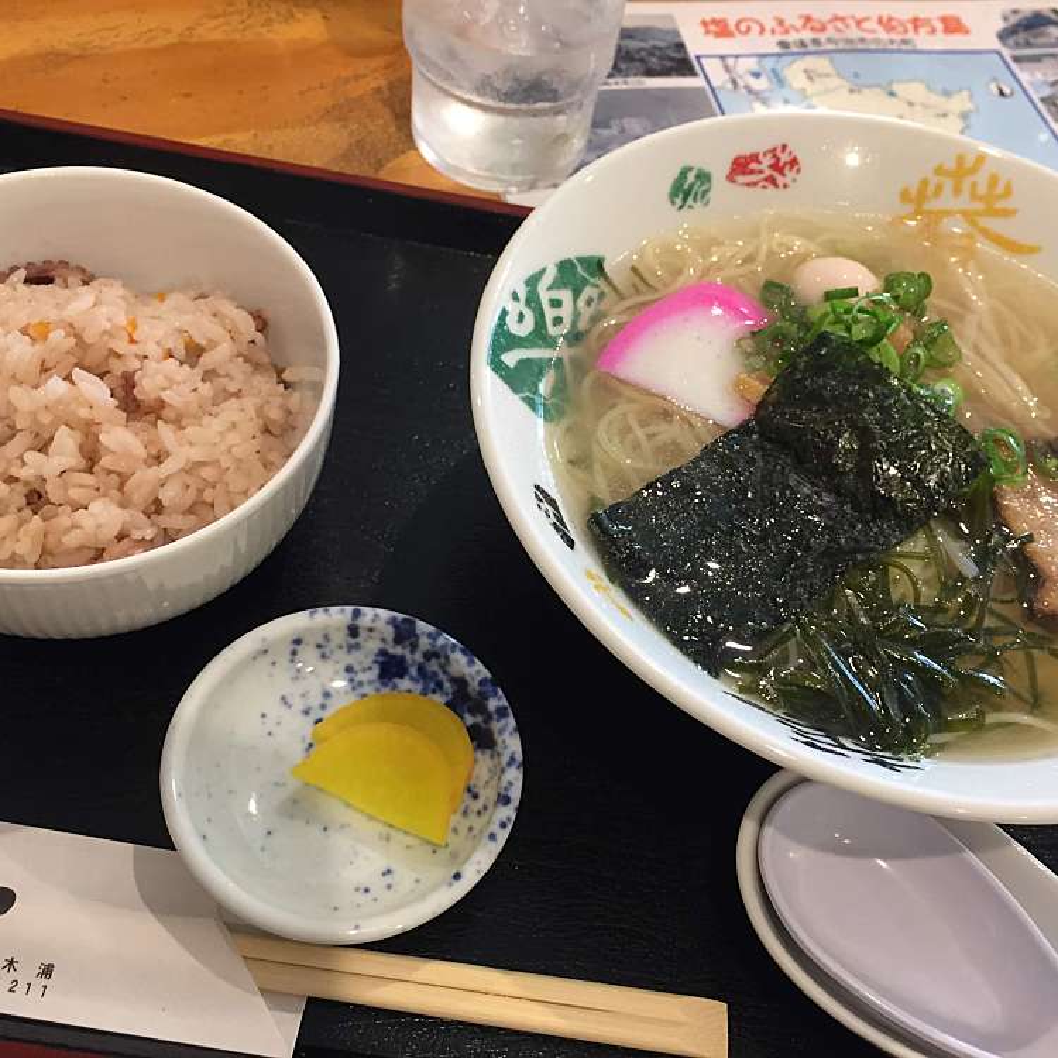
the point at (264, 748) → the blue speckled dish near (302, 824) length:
2.5 cm.
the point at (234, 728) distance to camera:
41.0 cm.
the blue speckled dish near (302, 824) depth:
40.1 cm.
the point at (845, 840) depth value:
40.9 cm.
